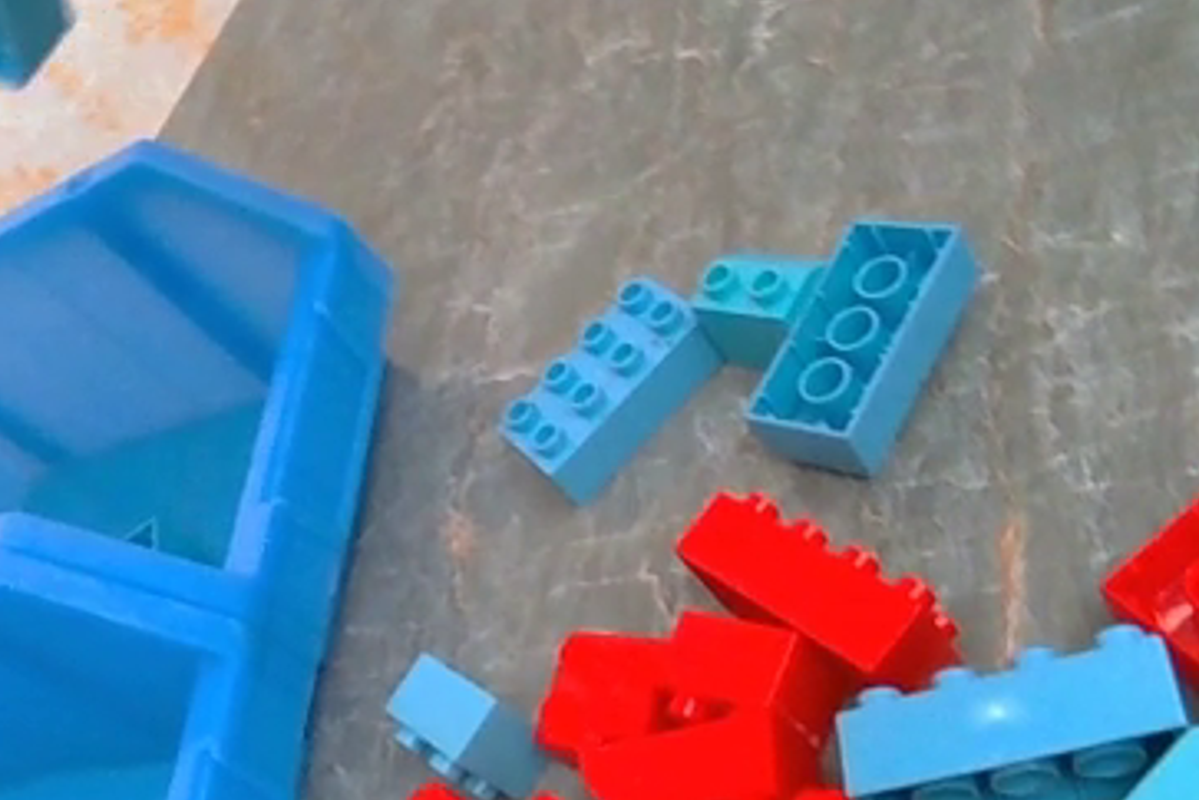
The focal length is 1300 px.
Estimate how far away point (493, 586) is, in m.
0.393
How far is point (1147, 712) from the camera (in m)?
0.237
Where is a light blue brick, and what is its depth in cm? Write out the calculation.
Position in the image: (1042, 738)
Edge pixels: (848, 785), (1180, 697)
Size in the image = √((1180 - 848)² + (785 - 697)²) = 343 px
Physical size ≈ 6.3 cm
Distance from the camera = focal length · physical size / size in the image = 1300 · 6.3 / 343 = 23.9 cm
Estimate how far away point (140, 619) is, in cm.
35.0
